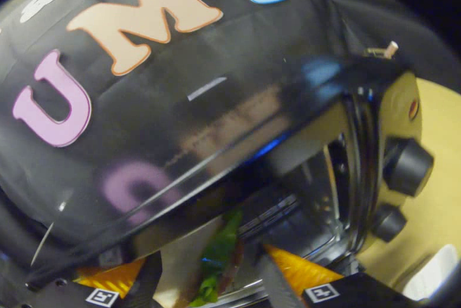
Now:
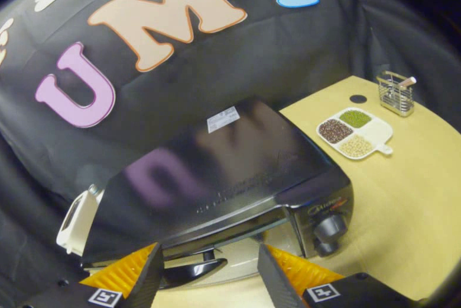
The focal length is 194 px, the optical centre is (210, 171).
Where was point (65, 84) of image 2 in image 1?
[41, 96]
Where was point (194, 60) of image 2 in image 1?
[172, 60]
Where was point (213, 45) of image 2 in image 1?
[190, 44]
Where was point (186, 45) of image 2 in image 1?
[163, 45]
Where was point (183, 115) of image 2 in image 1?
[164, 122]
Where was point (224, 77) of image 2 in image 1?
[205, 77]
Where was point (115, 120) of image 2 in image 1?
[91, 136]
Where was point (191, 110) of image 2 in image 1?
[171, 116]
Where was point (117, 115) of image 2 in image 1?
[93, 129]
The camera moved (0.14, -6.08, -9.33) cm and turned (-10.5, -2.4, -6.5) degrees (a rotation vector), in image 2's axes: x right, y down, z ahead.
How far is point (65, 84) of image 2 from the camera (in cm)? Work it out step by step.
Same point in image 1: (41, 96)
Lens distortion: too large to triangulate
Estimated depth ≈ 43.1 cm
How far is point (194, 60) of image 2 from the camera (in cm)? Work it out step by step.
Same point in image 1: (172, 60)
Lens distortion: too large to triangulate
Estimated depth ≈ 44.8 cm
